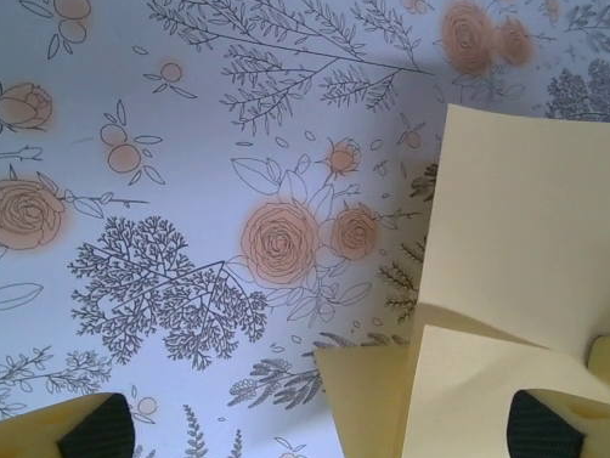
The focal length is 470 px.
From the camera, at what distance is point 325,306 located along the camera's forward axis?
0.235 metres

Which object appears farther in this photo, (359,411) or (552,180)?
(359,411)

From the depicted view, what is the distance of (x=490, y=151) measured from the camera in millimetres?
170

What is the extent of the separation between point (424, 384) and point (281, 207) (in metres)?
0.103

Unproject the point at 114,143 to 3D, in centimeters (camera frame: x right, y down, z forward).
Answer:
(-7.7, -3.4, 19.2)

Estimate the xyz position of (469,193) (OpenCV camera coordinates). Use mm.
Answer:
(59, -13, 169)

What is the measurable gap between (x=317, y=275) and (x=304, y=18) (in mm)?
126

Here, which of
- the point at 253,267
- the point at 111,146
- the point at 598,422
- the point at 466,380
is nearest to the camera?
the point at 598,422

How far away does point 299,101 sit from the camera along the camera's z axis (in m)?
0.231

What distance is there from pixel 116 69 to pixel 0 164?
0.057 meters

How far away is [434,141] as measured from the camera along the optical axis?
0.270 m

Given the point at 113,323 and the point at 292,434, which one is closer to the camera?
the point at 113,323

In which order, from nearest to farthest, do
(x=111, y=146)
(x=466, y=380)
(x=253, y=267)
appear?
(x=466, y=380)
(x=111, y=146)
(x=253, y=267)

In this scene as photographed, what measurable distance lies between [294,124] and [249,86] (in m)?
0.027

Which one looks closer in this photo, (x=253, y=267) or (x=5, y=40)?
(x=5, y=40)

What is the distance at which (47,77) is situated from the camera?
18.1 cm

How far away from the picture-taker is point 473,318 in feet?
0.564

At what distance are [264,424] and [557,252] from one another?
14.7cm

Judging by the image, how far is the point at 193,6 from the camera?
208 millimetres

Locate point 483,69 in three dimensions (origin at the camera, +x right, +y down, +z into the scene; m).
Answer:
(0.109, -0.098, 0.290)

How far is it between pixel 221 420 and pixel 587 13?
366mm

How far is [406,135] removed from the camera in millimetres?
261

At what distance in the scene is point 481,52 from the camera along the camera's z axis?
28.9 centimetres
